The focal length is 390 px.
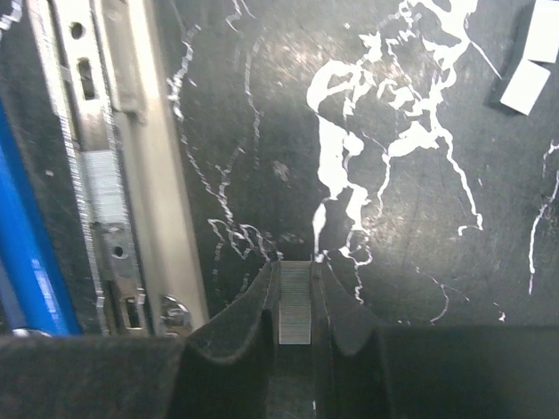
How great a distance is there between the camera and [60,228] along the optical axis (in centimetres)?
16.5

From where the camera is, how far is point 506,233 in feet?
0.509

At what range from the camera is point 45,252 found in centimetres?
16.4

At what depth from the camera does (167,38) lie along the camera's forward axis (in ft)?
0.474

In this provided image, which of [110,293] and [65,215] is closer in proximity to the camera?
[110,293]

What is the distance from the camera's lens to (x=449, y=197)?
15.3 cm

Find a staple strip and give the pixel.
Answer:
[295,310]

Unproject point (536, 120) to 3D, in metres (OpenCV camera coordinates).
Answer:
(0.100, -0.035, 0.144)

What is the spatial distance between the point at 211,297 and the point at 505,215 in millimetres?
129

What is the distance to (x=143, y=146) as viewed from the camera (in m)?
0.141

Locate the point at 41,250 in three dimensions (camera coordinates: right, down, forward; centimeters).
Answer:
(-9.7, 1.7, 16.2)

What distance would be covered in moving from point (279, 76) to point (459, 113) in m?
0.070

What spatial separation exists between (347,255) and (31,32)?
0.483 ft

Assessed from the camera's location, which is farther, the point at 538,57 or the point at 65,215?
the point at 65,215

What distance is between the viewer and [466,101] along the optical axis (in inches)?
5.66

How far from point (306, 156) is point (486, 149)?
71mm

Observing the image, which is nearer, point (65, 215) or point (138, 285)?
point (138, 285)

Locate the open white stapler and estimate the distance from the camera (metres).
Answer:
[151, 221], 0.153 metres

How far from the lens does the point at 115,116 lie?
127 millimetres
